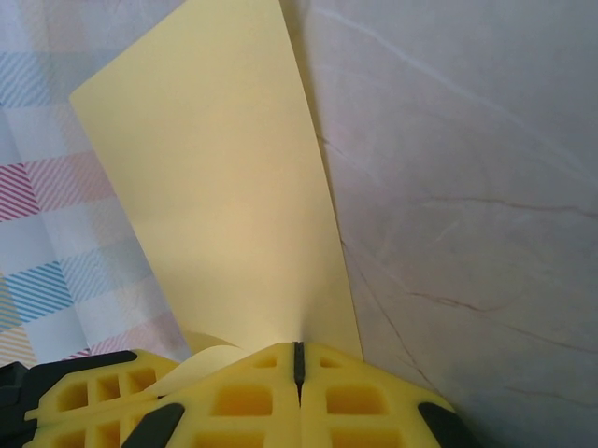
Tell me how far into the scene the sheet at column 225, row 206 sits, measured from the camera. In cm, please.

9.7 cm

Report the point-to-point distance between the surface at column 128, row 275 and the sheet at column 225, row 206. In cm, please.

15.7 cm

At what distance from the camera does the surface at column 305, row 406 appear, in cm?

6.2 cm

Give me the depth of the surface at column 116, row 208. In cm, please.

19.9 cm

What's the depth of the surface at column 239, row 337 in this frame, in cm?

12.0 cm

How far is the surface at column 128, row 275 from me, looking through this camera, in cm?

22.5 cm

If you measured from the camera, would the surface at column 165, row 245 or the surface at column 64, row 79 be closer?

the surface at column 165, row 245

